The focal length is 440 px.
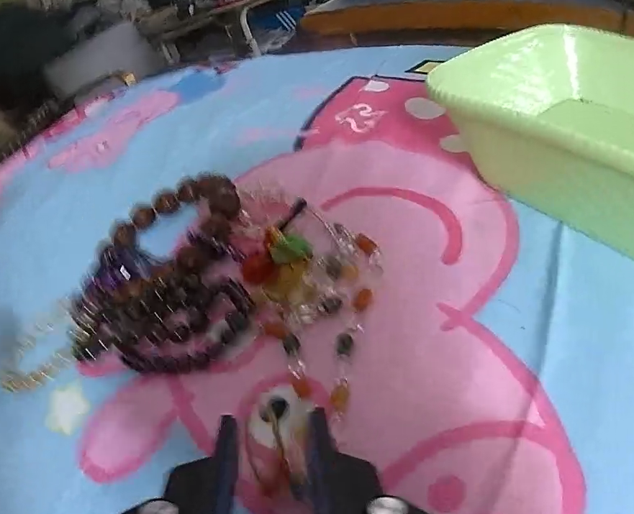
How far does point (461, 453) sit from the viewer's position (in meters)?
0.116

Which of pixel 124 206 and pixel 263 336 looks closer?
pixel 263 336

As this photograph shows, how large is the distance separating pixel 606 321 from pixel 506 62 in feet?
0.504

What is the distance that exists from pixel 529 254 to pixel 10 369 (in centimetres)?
26.5

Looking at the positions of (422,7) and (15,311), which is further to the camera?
(422,7)

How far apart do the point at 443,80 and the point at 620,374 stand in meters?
0.144

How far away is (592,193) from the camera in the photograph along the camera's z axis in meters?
0.140

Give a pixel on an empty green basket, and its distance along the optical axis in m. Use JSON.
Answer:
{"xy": [627, 152], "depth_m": 0.113}

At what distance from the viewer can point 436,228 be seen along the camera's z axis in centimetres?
19.0

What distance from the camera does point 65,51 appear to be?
1.419 m

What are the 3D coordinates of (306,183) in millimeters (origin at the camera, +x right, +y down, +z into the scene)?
(-5, -41, 243)

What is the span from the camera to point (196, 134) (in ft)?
1.156

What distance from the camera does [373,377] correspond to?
14.3 centimetres

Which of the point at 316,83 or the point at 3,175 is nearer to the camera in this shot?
the point at 316,83

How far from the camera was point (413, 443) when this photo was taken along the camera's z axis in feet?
0.401

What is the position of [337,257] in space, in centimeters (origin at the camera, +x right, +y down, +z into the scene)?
(0.9, 0.0, 19.0)

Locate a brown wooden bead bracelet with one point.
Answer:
(195, 188)

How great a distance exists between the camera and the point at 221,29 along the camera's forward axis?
1.624 m

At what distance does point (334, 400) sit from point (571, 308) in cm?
9.2
